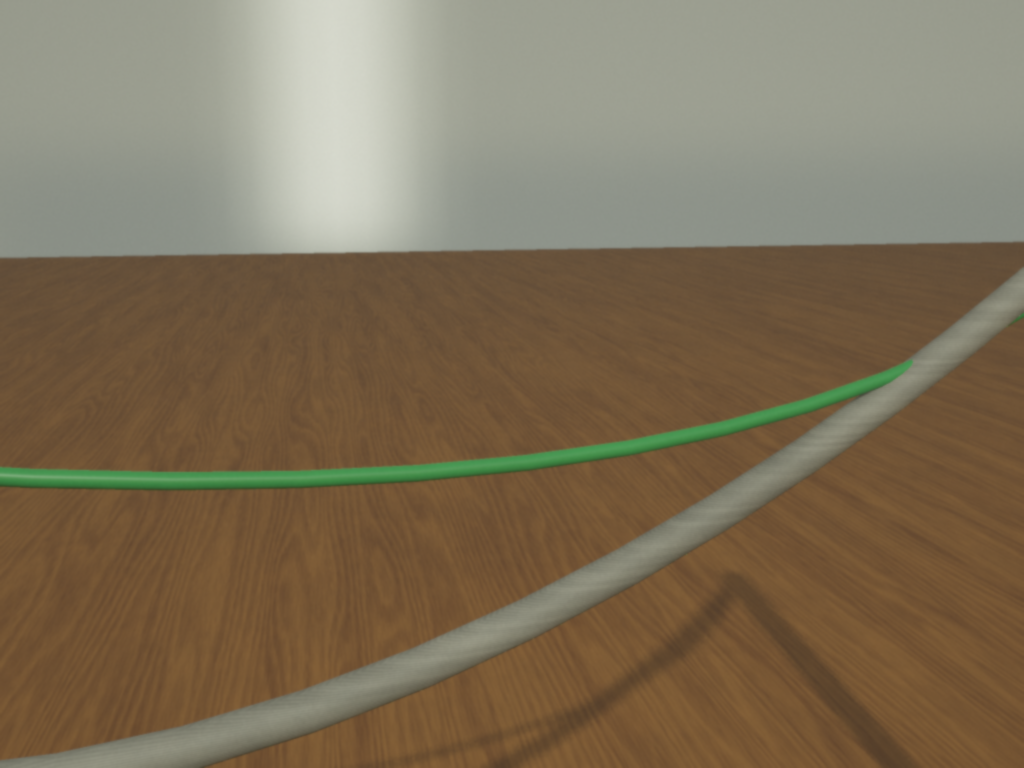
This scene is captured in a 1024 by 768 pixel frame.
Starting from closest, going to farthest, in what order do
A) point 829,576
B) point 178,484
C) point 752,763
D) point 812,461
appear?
point 178,484, point 812,461, point 752,763, point 829,576

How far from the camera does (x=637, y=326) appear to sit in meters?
2.143

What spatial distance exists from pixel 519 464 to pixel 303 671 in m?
0.469

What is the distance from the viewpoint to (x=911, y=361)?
27.9cm

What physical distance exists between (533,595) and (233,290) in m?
2.688

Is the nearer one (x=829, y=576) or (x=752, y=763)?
(x=752, y=763)

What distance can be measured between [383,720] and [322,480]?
416 millimetres

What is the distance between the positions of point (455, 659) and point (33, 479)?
0.307ft

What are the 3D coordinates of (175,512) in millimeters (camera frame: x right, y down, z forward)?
(-296, 113, 978)

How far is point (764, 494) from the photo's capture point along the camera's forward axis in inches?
10.39

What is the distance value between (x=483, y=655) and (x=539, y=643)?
1.555ft

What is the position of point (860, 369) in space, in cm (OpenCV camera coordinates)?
(52.3, -2.2, 167.0)

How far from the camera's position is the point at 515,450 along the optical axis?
1.192 m

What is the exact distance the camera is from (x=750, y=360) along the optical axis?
1.753 metres

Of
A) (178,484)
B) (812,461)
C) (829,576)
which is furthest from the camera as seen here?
(829,576)

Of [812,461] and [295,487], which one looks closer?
[295,487]

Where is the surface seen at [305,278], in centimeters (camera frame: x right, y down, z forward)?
(-58.2, -29.8, 314.0)

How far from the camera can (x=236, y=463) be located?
1.142 meters

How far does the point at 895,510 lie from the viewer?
0.977m

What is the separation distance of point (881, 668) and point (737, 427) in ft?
1.534

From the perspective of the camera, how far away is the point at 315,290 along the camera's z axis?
9.248 ft

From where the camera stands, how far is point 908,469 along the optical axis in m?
1.110

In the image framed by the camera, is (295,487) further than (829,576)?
No
